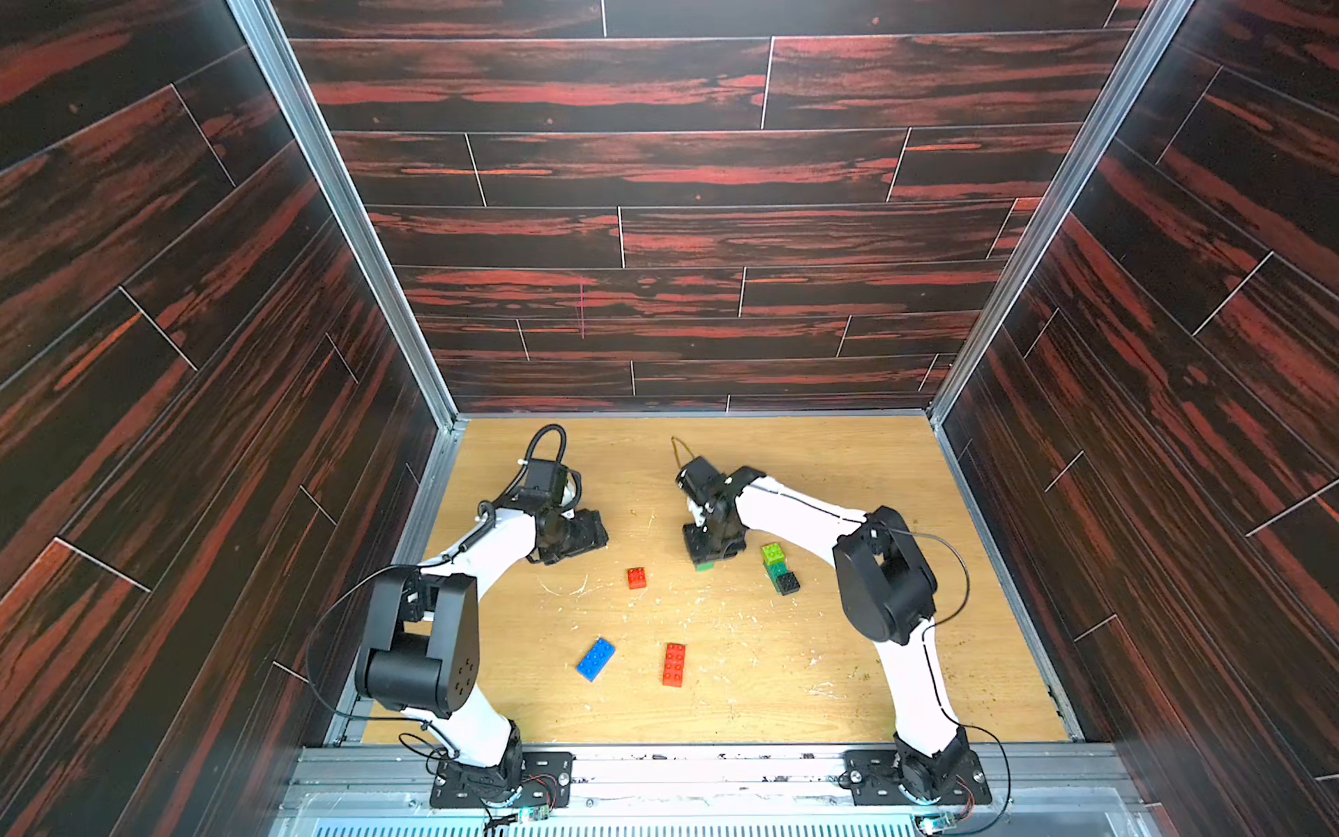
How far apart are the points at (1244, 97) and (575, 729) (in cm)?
119.7
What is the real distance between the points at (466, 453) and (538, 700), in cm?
58.4
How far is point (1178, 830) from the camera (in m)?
0.693
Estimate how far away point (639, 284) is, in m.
0.974
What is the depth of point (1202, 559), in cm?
63.5
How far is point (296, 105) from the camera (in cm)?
74.1
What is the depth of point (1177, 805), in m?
0.684
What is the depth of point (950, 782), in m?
0.694
